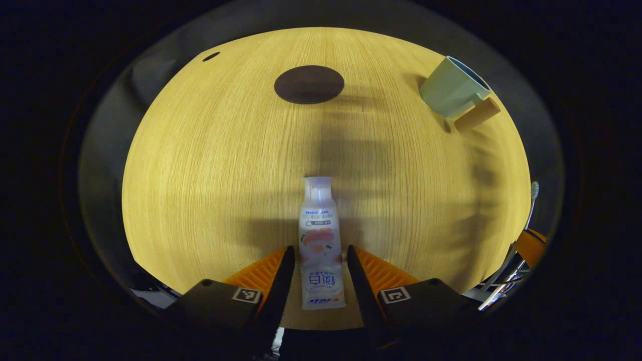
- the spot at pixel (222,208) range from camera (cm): 14
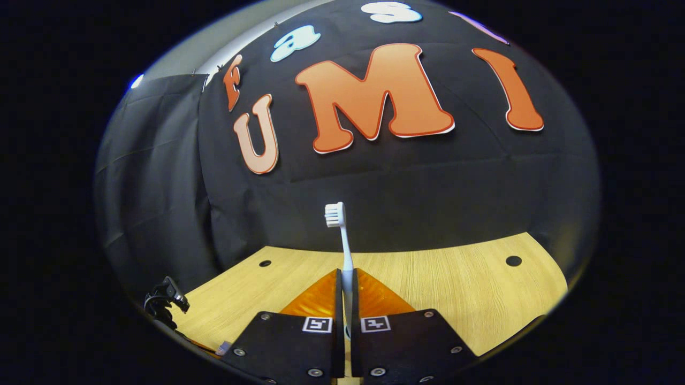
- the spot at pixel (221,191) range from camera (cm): 76
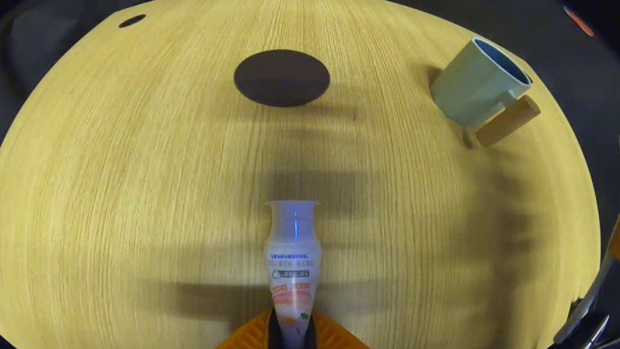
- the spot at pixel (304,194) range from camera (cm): 15
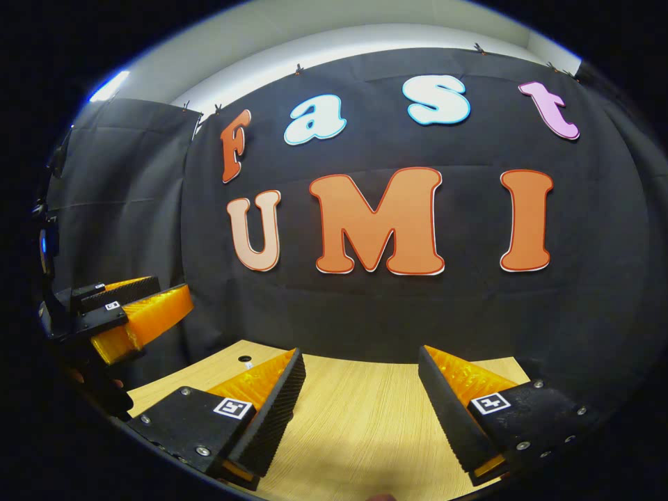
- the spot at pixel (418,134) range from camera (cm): 46
